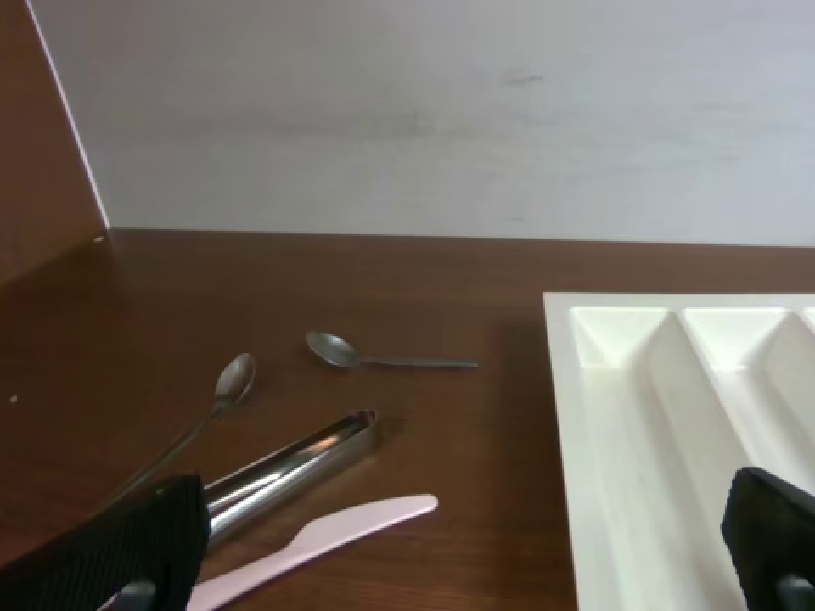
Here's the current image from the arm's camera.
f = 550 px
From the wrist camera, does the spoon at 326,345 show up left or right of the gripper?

left

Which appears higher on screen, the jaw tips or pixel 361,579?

the jaw tips

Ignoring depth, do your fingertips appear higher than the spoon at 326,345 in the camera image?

no

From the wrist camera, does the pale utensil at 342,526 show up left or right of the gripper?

left

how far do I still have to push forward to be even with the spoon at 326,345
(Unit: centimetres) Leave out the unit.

29.5

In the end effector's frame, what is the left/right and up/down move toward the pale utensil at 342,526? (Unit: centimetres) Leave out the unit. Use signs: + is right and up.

[-6.8, -16.1]

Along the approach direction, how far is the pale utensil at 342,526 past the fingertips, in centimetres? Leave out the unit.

13.9

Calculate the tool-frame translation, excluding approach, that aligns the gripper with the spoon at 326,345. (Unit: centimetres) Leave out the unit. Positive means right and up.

[-11.0, -14.0]

